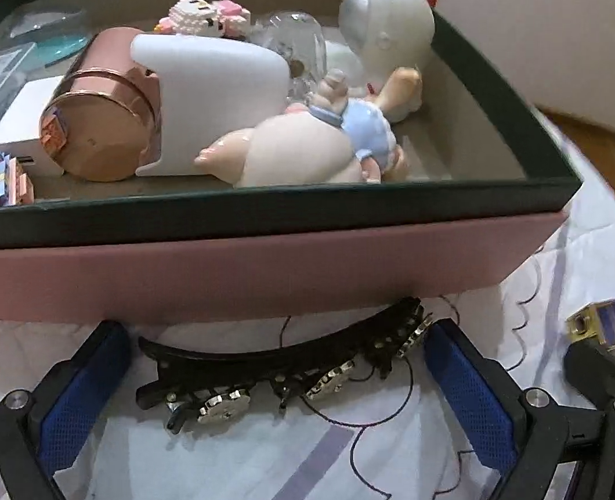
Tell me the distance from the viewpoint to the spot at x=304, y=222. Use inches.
2.8

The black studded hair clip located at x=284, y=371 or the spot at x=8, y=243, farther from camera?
black studded hair clip located at x=284, y=371

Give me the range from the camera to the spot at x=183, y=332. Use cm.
10.6

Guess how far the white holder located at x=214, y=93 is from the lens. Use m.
0.103

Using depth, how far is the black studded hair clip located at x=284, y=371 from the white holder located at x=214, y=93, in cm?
8.7

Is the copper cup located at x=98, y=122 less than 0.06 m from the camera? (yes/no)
no

